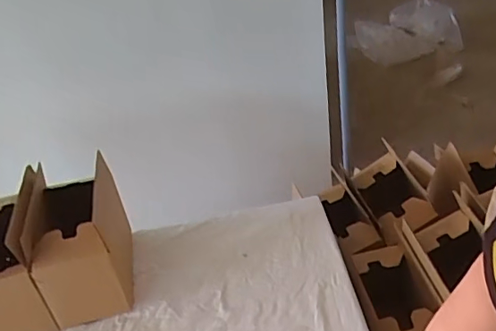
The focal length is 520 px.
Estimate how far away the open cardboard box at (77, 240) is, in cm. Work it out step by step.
Opposite edges: (97, 151), (97, 319)
Physical size ≈ 27.3 cm
Size in pixels = 319 - 151 = 168 px
Depth = focal length * physical size / size in pixels = 520 * 27.3 / 168 = 84.5 cm
